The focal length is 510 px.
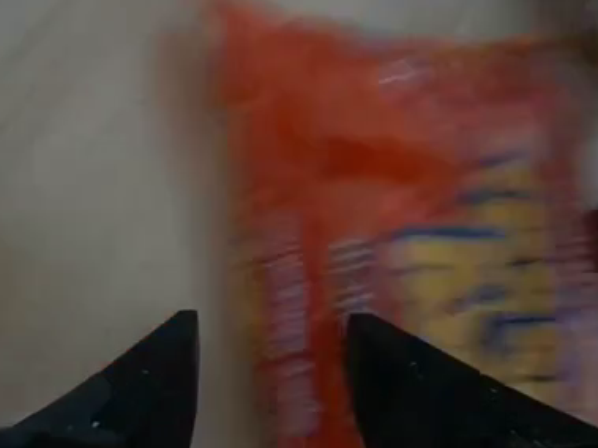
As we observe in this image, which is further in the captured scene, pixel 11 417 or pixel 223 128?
pixel 223 128

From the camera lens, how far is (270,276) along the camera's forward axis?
128 mm

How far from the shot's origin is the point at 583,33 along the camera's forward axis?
0.792 ft

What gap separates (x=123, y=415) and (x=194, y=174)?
0.257ft

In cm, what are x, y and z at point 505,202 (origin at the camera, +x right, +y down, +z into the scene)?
(6.5, -0.7, 17.4)

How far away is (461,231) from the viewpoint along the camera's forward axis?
0.16 m

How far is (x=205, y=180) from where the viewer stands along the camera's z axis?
12.9 cm

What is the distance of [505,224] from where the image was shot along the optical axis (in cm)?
17.3

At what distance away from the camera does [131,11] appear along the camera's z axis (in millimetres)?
121

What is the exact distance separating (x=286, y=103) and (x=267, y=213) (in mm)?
29

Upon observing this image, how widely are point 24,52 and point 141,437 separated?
0.09 meters

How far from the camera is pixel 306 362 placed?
0.13 metres

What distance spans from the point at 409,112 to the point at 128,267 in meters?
0.09

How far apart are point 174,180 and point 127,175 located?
1.2cm

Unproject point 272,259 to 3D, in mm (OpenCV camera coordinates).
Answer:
(-7, 9, 129)

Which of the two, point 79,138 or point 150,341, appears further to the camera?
point 79,138

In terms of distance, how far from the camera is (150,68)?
4.83 inches

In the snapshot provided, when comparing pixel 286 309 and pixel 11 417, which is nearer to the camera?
pixel 11 417

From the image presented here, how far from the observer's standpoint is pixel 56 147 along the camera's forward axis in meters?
0.11

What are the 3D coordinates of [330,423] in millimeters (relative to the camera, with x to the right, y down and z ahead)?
(8, 50, 128)

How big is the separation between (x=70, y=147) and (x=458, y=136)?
0.11 m

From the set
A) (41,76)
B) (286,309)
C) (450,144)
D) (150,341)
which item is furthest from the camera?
(450,144)

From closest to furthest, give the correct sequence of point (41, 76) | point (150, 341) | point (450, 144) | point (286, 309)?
point (150, 341) → point (41, 76) → point (286, 309) → point (450, 144)
